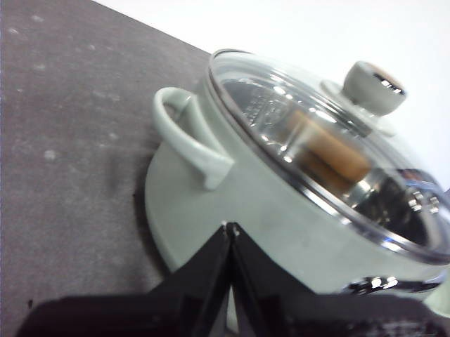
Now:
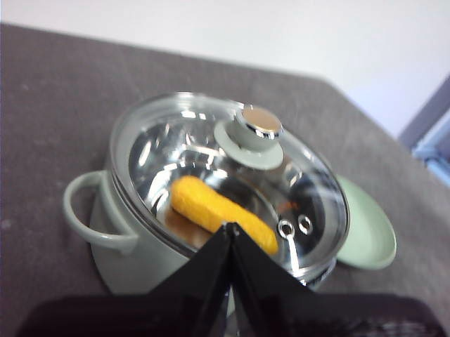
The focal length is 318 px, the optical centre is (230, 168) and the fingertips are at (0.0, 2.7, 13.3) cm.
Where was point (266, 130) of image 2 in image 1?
[395, 84]
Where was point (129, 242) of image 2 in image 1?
[220, 166]
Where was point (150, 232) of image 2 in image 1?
[254, 154]
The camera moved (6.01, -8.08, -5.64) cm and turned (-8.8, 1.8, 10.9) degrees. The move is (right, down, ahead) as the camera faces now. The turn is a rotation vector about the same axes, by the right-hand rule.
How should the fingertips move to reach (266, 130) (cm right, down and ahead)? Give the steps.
Match in image 1: (395, 84)
Lens distortion: small
With the camera's turn undone = (395, 84) rotated by (8.8, -1.8, -10.9) degrees = (368, 0)
Parallax in y = 0 − 130 = -130 px
Pixels from centre = 0 − 168 = -168 px
Depth = (focal length × move down − pixels from centre × move ahead) / parallax = (318 × (-8.08) − (-168) × (-5.64)) / (-130) = (-2569.44 − 947.52) / (-130) = -3516.96 / (-130) = 27.1 cm
Right of the camera = (x − centre x) × depth / focal length = (266 − 230) × 27.1 / 318 = 3.1 cm
Down from the camera = (y − centre y) × depth / focal length = (130 − 168) × 27.1 / 318 = -3.2 cm
From the fingertips = (right, down, depth) − fingertips = (3.1, -3.2, 27.1) − (0.0, 2.7, 13.3) = (3.1, -5.9, 13.8) cm
Between the fingers? no
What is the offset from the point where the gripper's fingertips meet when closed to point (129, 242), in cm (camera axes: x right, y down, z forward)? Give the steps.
Match in image 1: (220, 166)
Lens distortion: small
With the camera's turn undone = (220, 166) rotated by (8.8, -1.8, -10.9) degrees = (205, 120)
Parallax in y = 120 − 242 = -122 px
Pixels from centre = 120 − 168 = -48 px
Depth = (focal length × move down − pixels from centre × move ahead) / parallax = (318 × (-8.08) − (-48) × (-5.64)) / (-122) = (-2569.44 − 270.72) / (-122) = -2840.16 / (-122) = 23.3 cm
Right of the camera = (x − centre x) × depth / focal length = (129 − 230) × 23.3 / 318 = -7.4 cm
Down from the camera = (y − centre y) × depth / focal length = (242 − 168) × 23.3 / 318 = 5.4 cm
From the fingertips = (right, down, depth) − fingertips = (-7.4, 5.4, 23.3) − (0.0, 2.7, 13.3) = (-7.4, 2.7, 10.0) cm
Between the fingers? no
